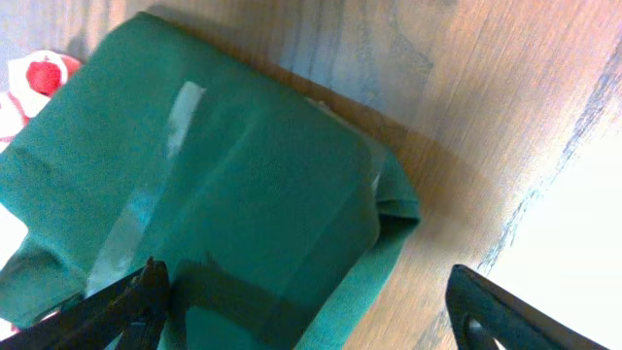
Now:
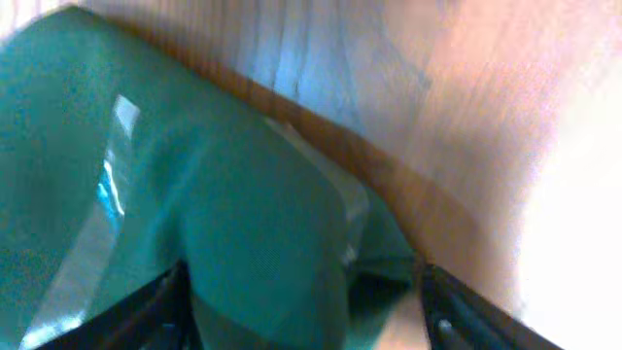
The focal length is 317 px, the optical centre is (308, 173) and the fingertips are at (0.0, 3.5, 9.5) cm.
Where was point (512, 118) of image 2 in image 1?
[494, 86]
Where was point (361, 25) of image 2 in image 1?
[381, 23]
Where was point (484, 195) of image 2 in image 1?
[475, 143]
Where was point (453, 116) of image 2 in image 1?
[450, 87]
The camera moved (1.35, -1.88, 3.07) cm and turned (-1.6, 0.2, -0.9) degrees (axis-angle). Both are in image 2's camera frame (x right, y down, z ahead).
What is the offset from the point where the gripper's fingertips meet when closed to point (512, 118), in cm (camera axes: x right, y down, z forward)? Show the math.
Match in image 1: (494, 86)
Lens distortion: small
With the camera's turn undone = (494, 86) rotated by (1.6, -0.2, 0.9) degrees = (495, 80)
Parallax in y = 80 - 118 = -38 px
Pixels from centre = 80 - 173 = -93 px
Depth = (focal length · move down - pixels from centre · move ahead) / parallax = (317 · (-1.88) - (-93) · 3.07) / (-38) = (-595.96 - (-285.51)) / (-38) = -310.45 / (-38) = 8.2 cm
Right of the camera = (x - centre x) · depth / focal length = (512 - 308) · 8.2 / 317 = 5.3 cm
Down from the camera = (y - centre y) · depth / focal length = (118 - 173) · 8.2 / 317 = -1.4 cm
From the fingertips = (right, down, depth) - fingertips = (5.3, -1.4, 8.2) - (0.0, 3.5, 9.5) = (5.3, -4.9, -1.3) cm
Between the fingers? no
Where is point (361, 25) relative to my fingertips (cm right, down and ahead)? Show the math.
Match in image 1: (381, 23)
Lens distortion: small
With the camera's turn undone = (381, 23) rotated by (1.6, -0.2, 0.9) degrees = (383, 13)
Parallax in x = 383 - 361 = 22 px
Pixels from centre = 383 - 308 = 75 px
Depth = (focal length · move right - pixels from centre · move ahead) / parallax = (317 · 1.35 - 75 · 3.07) / 22 = (427.95 - 230.25) / 22 = 197.7 / 22 = 9.0 cm
Right of the camera = (x - centre x) · depth / focal length = (361 - 308) · 9.0 / 317 = 1.5 cm
Down from the camera = (y - centre y) · depth / focal length = (25 - 173) · 9.0 / 317 = -4.2 cm
From the fingertips = (right, down, depth) - fingertips = (1.5, -4.2, 9.0) - (0.0, 3.5, 9.5) = (1.5, -7.7, -0.5) cm
Between the fingers? no
